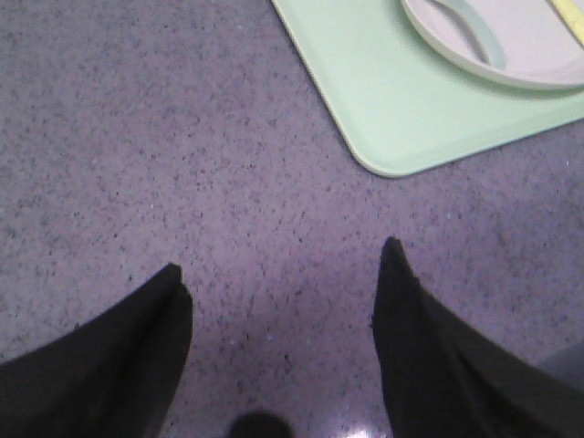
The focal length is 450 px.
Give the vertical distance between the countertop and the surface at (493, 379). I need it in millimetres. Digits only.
214
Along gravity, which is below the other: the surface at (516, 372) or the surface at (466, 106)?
surface at (466, 106)
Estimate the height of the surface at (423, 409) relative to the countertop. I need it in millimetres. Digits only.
192
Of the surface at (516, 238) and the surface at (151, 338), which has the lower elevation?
surface at (516, 238)
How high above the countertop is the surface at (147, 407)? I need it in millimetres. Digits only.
186
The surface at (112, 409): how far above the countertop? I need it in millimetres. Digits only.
201
